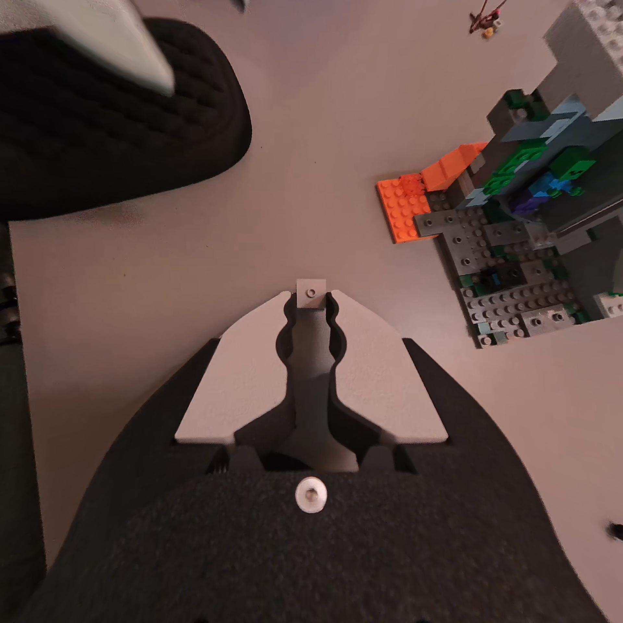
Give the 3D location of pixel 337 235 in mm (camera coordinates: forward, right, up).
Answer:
(177, 18, 52)

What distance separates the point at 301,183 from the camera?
18.3cm

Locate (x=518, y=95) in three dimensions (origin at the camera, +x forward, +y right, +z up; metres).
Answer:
(0.119, 0.095, 0.099)

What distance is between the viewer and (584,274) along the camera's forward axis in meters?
0.171

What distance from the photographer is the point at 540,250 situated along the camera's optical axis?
186 millimetres

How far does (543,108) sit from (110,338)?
0.244 meters

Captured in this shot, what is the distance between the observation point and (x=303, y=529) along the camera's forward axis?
0.148 feet

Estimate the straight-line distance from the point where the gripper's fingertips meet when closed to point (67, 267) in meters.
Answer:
0.144

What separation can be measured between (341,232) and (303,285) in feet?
0.198

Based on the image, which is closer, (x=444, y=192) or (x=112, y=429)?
(x=112, y=429)

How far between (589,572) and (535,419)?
0.079 meters

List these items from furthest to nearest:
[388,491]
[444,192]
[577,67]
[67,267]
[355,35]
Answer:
[355,35]
[444,192]
[67,267]
[577,67]
[388,491]

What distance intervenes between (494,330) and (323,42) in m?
0.265

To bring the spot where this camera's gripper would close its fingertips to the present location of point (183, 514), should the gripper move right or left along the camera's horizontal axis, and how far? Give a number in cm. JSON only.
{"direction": "left", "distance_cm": 2.3}

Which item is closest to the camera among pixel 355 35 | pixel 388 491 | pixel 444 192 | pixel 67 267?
pixel 388 491

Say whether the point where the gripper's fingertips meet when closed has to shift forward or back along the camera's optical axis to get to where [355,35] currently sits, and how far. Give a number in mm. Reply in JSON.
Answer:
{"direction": "forward", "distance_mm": 81}

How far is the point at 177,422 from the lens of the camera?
0.066 metres

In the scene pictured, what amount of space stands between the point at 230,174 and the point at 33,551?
22.3 centimetres

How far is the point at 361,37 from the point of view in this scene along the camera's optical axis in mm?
225

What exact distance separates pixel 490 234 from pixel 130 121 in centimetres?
24.2

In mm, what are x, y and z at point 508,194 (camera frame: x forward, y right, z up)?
(186, 140, 83)

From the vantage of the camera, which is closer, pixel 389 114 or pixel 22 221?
pixel 22 221

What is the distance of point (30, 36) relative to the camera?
16.5 cm

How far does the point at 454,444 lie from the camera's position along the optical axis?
0.062 meters

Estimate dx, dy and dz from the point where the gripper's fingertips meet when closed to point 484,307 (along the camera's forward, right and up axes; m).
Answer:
(0.027, 0.113, -0.006)

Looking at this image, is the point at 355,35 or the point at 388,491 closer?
the point at 388,491

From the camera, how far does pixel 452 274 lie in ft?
0.583
